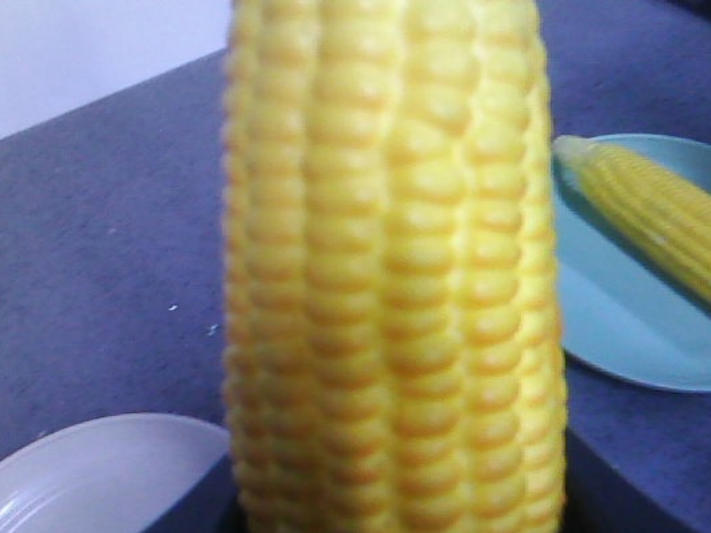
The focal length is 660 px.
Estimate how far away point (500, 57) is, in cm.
7.6
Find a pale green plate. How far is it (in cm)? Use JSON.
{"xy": [636, 326], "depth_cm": 38.5}
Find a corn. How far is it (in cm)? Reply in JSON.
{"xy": [396, 386], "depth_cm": 7.6}
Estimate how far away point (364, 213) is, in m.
0.072
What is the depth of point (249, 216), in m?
0.077
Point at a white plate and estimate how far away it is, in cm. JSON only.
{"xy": [82, 490], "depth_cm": 34.0}
